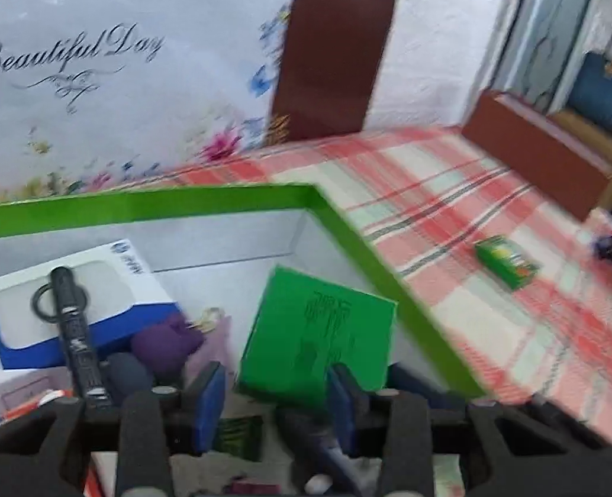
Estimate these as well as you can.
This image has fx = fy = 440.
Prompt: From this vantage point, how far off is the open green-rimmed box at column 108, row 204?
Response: 242 millimetres

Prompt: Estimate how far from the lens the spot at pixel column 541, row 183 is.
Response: 690 millimetres

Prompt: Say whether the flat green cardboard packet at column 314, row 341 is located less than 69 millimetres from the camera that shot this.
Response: no

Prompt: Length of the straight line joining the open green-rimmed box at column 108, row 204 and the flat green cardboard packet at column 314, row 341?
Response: 155 millimetres

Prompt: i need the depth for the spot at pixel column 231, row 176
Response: 433 millimetres

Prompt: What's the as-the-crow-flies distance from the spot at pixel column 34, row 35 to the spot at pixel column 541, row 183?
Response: 749 millimetres

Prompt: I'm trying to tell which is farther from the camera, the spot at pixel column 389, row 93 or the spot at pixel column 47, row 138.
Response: the spot at pixel column 389, row 93

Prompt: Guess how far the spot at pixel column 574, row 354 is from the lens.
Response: 361 millimetres

